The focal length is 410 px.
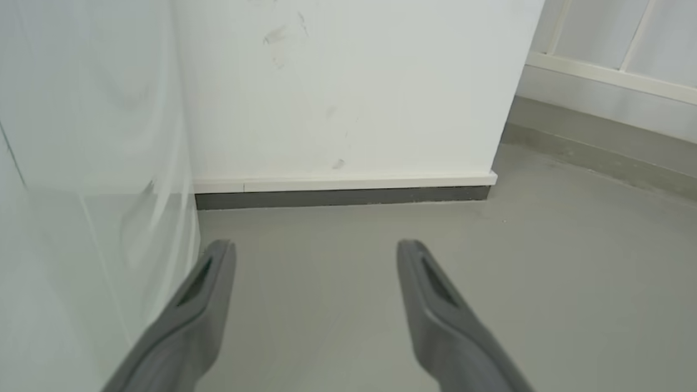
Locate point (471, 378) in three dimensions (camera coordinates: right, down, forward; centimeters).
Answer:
(2.2, 3.3, 7.4)

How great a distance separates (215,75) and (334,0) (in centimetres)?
25.2

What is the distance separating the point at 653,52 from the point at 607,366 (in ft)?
3.254

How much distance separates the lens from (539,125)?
4.362 ft

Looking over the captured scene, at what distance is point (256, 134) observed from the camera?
84.3 centimetres

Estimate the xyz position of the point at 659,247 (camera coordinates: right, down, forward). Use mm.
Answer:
(664, 112, 923)

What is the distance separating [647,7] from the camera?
119.5 centimetres

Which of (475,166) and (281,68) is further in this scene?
(475,166)

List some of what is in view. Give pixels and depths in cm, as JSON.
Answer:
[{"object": "white wall", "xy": [362, 58], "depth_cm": 80.0}]

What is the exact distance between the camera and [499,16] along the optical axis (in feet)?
2.639

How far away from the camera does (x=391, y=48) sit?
80.0cm

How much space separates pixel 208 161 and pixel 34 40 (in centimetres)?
65.6

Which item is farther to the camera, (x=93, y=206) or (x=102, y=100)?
(x=102, y=100)

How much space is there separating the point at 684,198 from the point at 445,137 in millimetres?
708

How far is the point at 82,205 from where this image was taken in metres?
0.262

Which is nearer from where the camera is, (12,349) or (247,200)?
(12,349)

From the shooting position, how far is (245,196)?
0.910 m

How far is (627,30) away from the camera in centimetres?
123.3
